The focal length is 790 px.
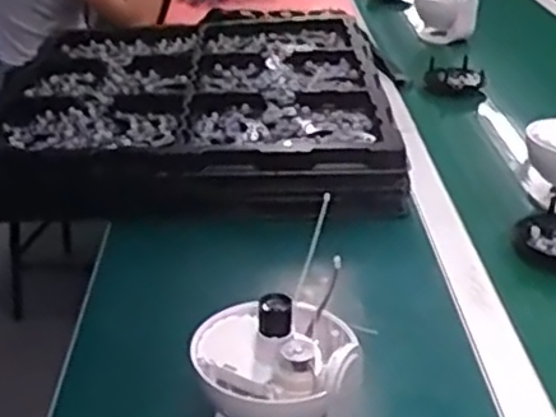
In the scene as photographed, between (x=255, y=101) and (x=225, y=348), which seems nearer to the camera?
(x=225, y=348)

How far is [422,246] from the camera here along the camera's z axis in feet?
2.647

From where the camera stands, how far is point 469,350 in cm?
68.8

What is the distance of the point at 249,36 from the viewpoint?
4.075 ft

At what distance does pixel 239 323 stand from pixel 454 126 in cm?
73.6

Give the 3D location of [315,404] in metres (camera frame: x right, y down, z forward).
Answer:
(0.025, 0.130, 0.525)

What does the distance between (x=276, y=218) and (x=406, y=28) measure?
125.0 cm

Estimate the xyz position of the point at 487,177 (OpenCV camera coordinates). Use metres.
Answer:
(0.327, -0.048, 1.234)

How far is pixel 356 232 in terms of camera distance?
2.714 ft

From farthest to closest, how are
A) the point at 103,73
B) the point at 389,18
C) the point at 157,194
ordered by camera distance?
the point at 389,18, the point at 103,73, the point at 157,194

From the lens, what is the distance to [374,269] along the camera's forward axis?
0.782 m

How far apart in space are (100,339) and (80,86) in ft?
1.678

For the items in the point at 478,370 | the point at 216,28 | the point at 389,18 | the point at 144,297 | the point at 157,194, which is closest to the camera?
the point at 478,370

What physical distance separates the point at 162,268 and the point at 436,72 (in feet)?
2.136

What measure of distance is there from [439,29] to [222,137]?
0.660 m

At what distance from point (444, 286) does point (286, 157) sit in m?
0.227

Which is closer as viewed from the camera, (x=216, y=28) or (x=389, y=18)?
(x=216, y=28)

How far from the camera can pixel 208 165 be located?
0.854 meters

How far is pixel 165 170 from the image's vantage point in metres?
0.843

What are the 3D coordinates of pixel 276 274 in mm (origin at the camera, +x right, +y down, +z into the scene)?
(-2, 66, 787)

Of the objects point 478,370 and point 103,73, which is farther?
point 103,73

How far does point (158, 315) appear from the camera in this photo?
0.724 m

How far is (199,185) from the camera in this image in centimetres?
84.8
